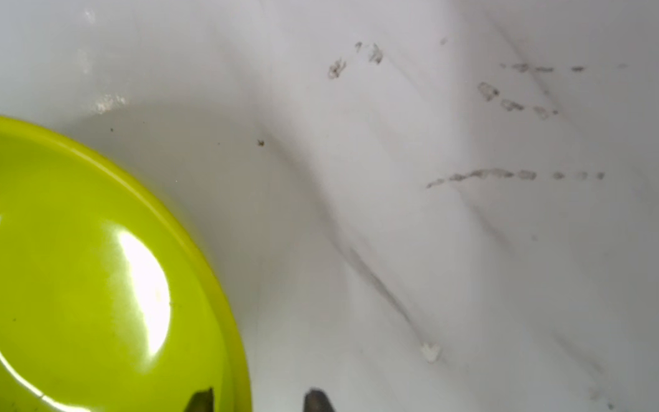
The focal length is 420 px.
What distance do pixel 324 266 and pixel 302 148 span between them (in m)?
0.04

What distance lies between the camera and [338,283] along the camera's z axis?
0.13 metres

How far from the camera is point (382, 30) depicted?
0.12 metres

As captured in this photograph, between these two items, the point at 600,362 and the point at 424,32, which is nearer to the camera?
the point at 424,32

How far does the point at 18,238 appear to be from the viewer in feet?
0.36

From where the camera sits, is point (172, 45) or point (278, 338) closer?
point (172, 45)

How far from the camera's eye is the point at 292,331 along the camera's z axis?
0.448 feet

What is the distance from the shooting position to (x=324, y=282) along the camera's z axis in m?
0.13

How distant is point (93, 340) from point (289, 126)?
8.7 centimetres

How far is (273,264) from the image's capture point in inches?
5.15

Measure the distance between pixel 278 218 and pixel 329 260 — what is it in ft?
0.07

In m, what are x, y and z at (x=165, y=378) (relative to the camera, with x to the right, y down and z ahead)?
(-0.051, 0.049, 0.125)

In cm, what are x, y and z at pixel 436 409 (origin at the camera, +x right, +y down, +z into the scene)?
(3.2, 6.0, 14.7)

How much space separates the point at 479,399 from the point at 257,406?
71 millimetres

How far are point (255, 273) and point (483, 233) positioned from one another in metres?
0.07

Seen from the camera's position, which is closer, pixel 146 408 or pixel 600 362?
pixel 146 408

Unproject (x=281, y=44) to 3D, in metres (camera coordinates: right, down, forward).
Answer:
(-0.014, -0.044, 0.117)

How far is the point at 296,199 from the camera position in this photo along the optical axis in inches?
5.01

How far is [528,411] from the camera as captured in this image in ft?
0.49

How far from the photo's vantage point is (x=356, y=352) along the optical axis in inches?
5.51

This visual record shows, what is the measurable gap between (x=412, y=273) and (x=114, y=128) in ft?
0.33
